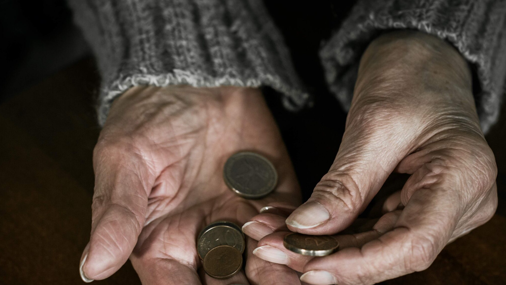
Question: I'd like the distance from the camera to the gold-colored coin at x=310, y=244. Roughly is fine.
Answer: Maybe 0.22 meters.

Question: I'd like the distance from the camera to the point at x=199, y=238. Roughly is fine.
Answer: Maybe 0.26 meters.

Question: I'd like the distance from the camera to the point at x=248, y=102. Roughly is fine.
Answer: Maybe 0.32 meters.

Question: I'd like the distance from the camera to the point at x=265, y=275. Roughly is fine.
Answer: Maybe 0.24 meters.

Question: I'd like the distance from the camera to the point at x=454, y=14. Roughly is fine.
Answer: Maybe 0.28 meters.

